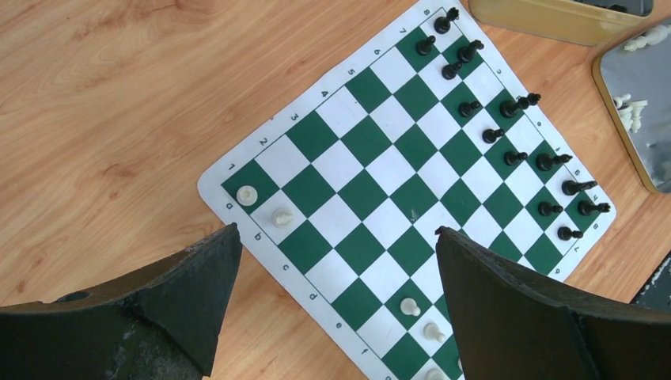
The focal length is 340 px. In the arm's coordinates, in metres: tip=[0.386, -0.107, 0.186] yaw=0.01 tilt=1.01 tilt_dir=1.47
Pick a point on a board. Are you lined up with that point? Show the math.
Board: pixel (369, 158)
Going straight down, the gripper lands at: (305, 230)
Gap right in the image ≈ 0.060 m
Gap up in the image ≈ 0.071 m
Image right, in the arm's axes = (cos(yaw), sin(yaw)) = (cos(0.01), sin(0.01)) = (1.000, 0.010)
Image up, in the arm's axes = (-sin(yaw), cos(yaw)) = (-0.010, 1.000)
Move = gap right × image right + gap up × image up = 0.060 × (1.000, 0.010) + 0.071 × (-0.010, 1.000) = (0.059, 0.072) m
Target = tip + move = (0.386, -0.107) + (0.059, 0.072) = (0.445, -0.035) m
Length of the move = √(0.059² + 0.072²) = 0.093 m
Lined up (within 0.02 m)? 0.093 ≥ 0.02, so no
